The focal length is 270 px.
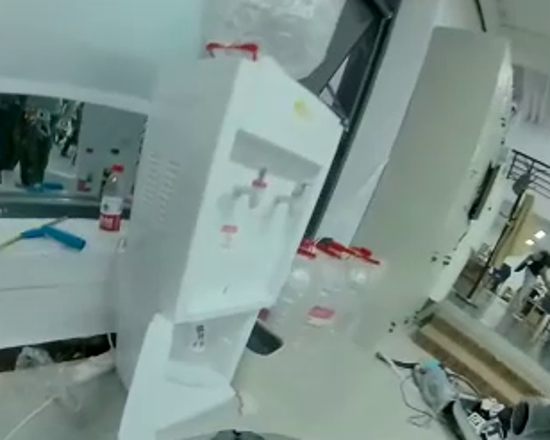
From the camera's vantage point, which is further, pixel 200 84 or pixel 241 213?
pixel 241 213

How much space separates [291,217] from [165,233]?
27.2cm

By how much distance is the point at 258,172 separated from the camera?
0.486m

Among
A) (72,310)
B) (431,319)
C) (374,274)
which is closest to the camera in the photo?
(72,310)

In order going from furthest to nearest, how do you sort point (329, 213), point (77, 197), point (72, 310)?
1. point (329, 213)
2. point (77, 197)
3. point (72, 310)

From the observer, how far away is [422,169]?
1.375m

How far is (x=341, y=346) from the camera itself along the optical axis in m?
1.340

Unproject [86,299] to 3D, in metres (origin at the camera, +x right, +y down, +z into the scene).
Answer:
(-0.529, 0.200, 0.621)

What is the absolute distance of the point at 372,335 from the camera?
1.381 metres

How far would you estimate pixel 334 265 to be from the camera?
115.1 cm

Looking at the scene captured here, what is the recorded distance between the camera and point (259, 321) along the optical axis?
94.4 centimetres

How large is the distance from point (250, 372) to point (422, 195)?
3.893 feet

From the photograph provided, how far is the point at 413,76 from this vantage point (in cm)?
146.0

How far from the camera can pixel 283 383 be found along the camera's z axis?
89.1cm

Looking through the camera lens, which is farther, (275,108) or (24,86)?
(24,86)

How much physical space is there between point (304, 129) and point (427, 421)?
1307mm

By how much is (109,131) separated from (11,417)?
1.131 m

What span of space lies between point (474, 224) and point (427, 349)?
0.950m

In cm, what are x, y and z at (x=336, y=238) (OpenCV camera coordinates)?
(36.9, 10.4, 163.4)

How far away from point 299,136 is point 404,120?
1.250m

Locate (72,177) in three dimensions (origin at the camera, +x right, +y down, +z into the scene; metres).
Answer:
(-0.874, -0.235, 1.024)

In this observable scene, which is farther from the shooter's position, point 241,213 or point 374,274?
point 374,274

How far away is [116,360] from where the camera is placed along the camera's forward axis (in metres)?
0.649
